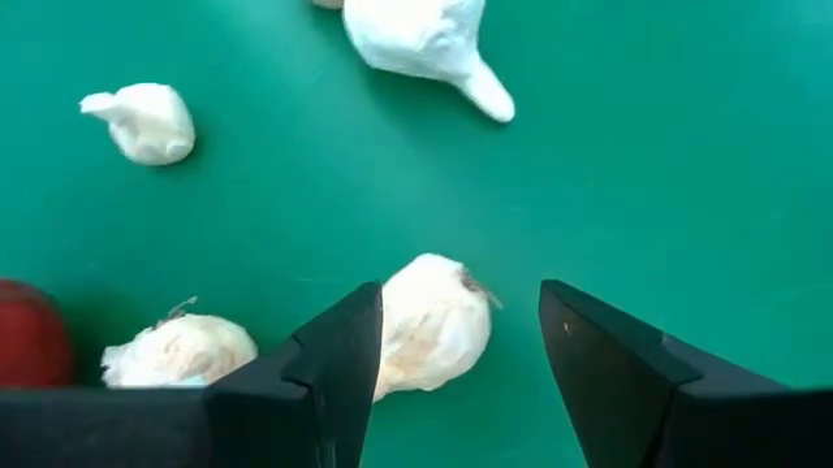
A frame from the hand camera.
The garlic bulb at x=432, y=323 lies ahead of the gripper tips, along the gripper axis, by 0.012 m.
